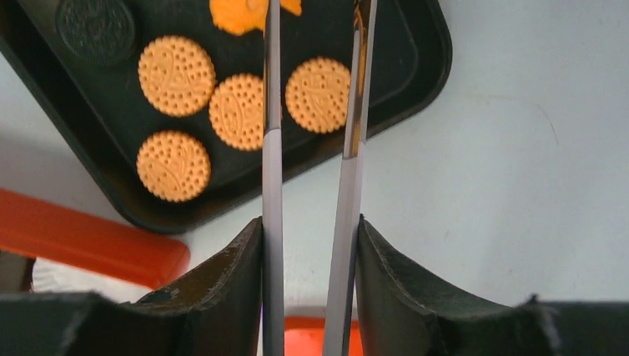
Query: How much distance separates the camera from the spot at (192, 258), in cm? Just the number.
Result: 27.1
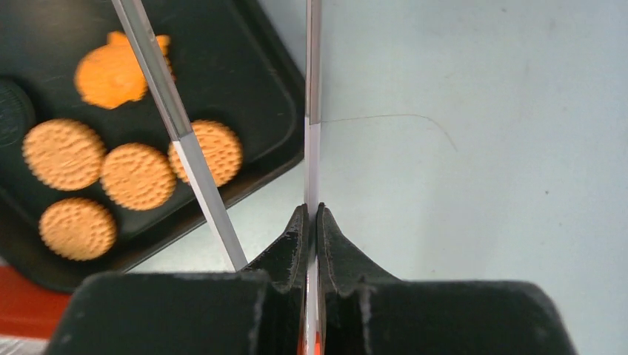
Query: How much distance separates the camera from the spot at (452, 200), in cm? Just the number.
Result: 26.0
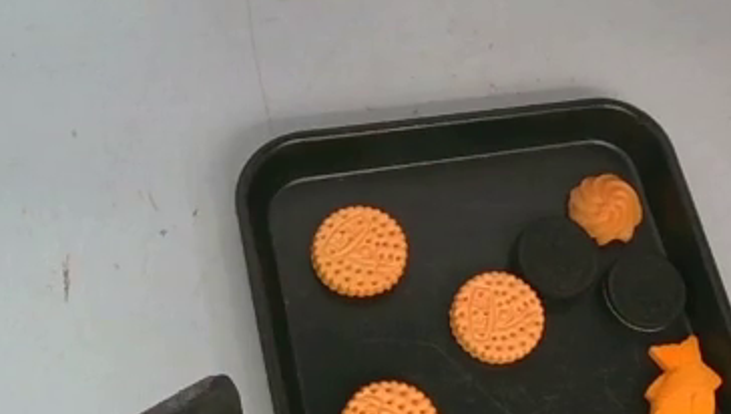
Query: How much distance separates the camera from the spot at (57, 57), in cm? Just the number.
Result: 48.9
